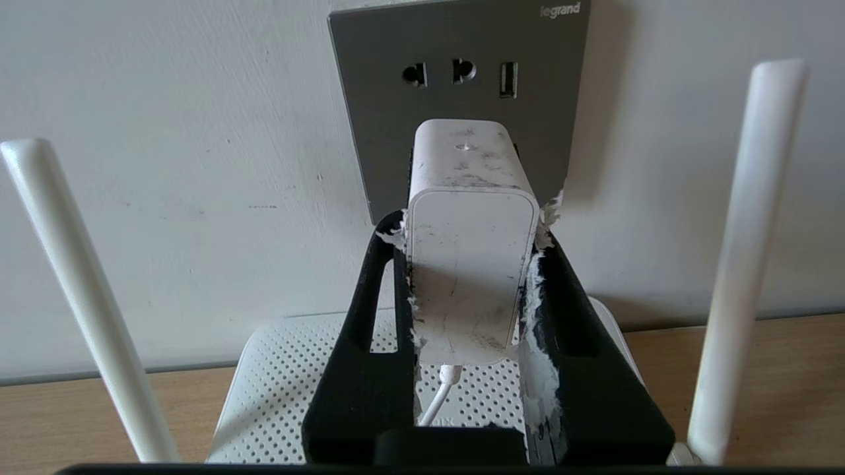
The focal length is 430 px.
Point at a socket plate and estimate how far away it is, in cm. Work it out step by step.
Position in the image: (370, 99)
Endpoints: (348, 117), (578, 92)
Apparent size = sqrt((578 - 348)**2 + (117 - 92)**2) = 231 px
Real size ~ 8.7 cm
Distance = focal length * real size / apparent size = 430 * 8.7 / 231 = 16.2 cm
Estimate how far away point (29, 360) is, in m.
0.26
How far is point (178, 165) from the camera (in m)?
0.18
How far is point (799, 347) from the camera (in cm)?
22.3
